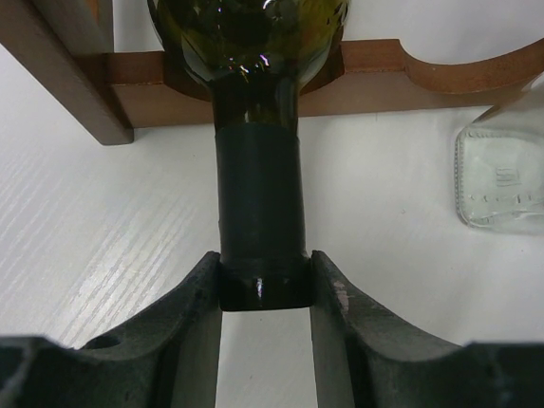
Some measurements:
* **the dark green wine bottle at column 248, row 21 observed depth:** 12.2cm
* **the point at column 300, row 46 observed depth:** 12.9cm
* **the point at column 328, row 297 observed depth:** 10.5cm
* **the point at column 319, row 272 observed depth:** 12.4cm
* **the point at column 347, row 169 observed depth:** 20.0cm
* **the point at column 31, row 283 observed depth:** 17.7cm
